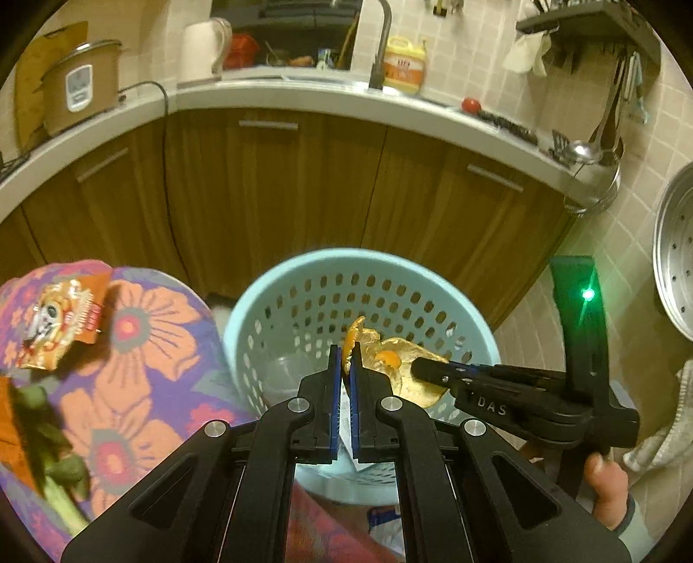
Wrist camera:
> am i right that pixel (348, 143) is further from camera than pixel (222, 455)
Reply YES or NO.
YES
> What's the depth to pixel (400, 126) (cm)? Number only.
43.4
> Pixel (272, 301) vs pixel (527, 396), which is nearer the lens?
pixel (527, 396)
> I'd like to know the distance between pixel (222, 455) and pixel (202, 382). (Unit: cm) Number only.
8.8
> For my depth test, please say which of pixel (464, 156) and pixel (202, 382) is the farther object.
pixel (464, 156)
